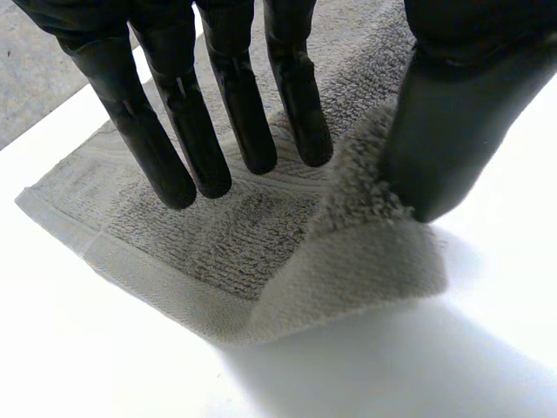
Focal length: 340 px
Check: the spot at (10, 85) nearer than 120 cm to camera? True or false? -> True.
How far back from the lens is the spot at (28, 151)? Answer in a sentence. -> Measured from the camera, the spot at (28, 151) is 46.7 cm away.
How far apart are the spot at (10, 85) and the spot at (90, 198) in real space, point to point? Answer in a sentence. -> Measured point to point, the spot at (10, 85) and the spot at (90, 198) are 49.9 cm apart.
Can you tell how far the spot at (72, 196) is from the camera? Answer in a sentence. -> From the lens, the spot at (72, 196) is about 25.0 cm away.
